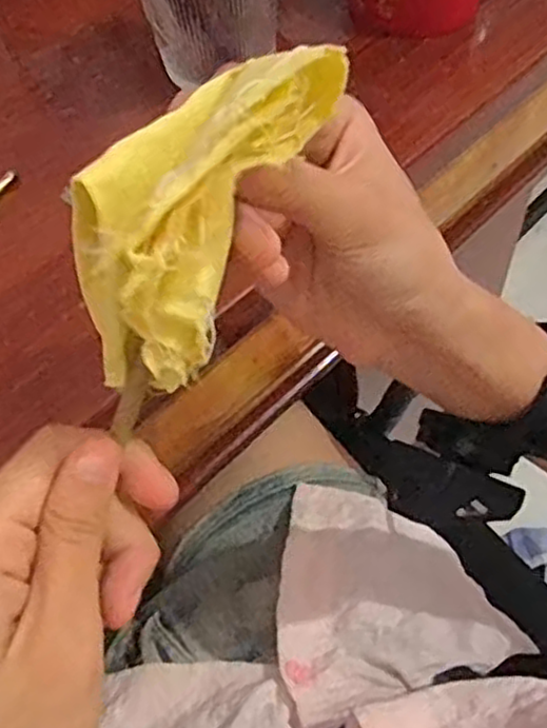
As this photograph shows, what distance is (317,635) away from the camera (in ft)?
1.446

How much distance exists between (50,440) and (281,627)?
0.878 ft

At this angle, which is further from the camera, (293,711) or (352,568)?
(352,568)

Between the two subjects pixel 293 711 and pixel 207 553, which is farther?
pixel 207 553

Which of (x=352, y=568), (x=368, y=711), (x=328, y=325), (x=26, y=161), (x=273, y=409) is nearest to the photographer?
(x=328, y=325)

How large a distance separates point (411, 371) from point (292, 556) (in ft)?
0.750

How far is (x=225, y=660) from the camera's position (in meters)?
0.441

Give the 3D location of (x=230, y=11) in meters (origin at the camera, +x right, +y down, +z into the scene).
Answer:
(-0.025, -0.203, 0.410)

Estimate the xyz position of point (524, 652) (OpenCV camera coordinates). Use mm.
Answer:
(149, 170, 445)

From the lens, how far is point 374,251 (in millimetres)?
224

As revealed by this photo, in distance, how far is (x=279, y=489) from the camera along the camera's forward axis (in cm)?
54.9

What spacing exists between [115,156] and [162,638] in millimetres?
362

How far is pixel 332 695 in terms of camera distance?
0.406m

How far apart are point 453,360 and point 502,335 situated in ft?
0.071

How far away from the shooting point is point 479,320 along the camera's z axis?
263 millimetres

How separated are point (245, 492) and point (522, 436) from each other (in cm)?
28.7

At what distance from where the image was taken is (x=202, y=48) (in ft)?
1.397

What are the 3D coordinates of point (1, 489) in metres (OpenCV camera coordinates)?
(-0.073, 0.033, 0.210)

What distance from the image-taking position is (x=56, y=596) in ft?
0.665

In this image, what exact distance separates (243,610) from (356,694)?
0.093 m

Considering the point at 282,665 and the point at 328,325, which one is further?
the point at 282,665

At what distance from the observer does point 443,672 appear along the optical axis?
42.0 centimetres

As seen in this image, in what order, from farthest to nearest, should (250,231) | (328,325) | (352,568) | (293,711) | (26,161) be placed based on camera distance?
(26,161), (352,568), (293,711), (328,325), (250,231)
